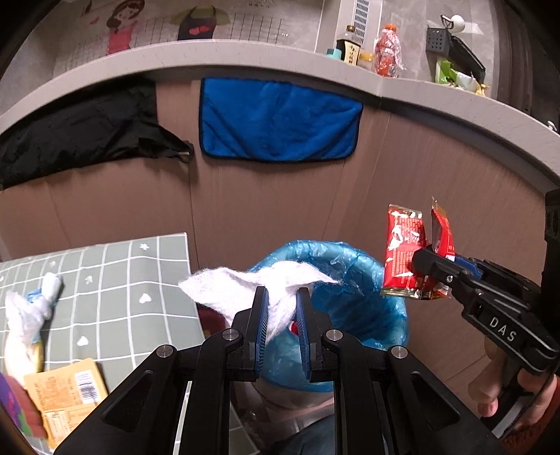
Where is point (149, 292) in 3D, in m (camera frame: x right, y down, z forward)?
(-0.162, 0.070, 0.225)

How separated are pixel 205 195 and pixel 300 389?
413 millimetres

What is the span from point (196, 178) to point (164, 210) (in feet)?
0.370

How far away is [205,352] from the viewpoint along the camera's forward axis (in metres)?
0.065

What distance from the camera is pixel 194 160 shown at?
0.401 m

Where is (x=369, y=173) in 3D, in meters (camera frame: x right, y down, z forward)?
(0.215, -0.154, 0.476)

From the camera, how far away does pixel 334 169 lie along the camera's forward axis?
1.621 ft

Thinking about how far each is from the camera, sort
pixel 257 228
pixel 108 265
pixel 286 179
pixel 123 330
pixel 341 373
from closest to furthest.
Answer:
pixel 341 373 → pixel 123 330 → pixel 108 265 → pixel 286 179 → pixel 257 228

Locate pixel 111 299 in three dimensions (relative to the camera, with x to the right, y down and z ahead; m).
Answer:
(-0.212, 0.079, 0.199)

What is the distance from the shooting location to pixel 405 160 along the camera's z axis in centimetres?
35.8

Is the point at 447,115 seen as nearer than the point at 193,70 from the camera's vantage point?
Yes

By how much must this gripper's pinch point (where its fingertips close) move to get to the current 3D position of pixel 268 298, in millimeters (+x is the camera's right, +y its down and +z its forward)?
(-6, -1, -18)

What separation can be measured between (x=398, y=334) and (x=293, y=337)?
0.467ft

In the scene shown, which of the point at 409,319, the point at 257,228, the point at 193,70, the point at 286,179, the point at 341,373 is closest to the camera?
the point at 341,373

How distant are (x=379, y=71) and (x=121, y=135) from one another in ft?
2.409

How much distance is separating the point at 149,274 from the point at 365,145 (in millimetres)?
518

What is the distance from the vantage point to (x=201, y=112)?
33.8 cm

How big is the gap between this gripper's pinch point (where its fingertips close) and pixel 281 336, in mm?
111

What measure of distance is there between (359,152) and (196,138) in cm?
37.8

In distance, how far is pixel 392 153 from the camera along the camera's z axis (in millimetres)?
392

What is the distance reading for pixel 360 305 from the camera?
351mm

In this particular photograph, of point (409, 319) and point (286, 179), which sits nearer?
point (409, 319)

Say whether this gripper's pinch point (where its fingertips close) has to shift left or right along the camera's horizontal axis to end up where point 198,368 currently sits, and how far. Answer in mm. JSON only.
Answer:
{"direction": "left", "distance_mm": 26}

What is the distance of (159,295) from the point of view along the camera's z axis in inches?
9.05

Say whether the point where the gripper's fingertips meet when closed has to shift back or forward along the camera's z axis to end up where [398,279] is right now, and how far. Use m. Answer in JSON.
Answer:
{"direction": "forward", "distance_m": 0.026}

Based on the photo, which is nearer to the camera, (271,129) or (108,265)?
(108,265)

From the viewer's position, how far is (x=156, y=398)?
42 mm
